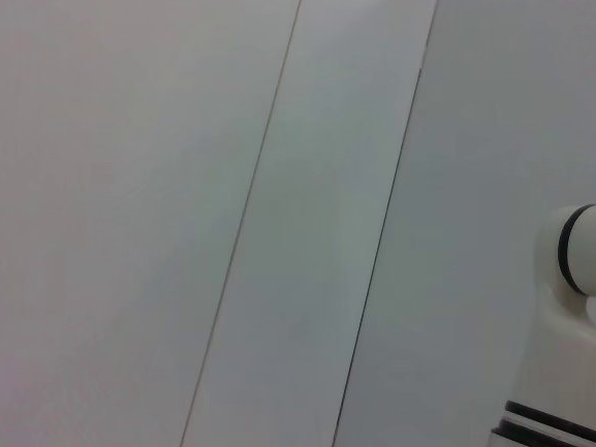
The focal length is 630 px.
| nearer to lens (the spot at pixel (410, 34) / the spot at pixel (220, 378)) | The spot at pixel (220, 378) |
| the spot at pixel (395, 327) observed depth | 103 centimetres |
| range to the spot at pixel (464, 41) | 110 centimetres |
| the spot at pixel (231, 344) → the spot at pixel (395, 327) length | 37 centimetres |
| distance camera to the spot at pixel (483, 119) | 105 centimetres |
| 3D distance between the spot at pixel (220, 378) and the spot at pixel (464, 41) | 72 centimetres |
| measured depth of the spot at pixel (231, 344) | 74 centimetres |
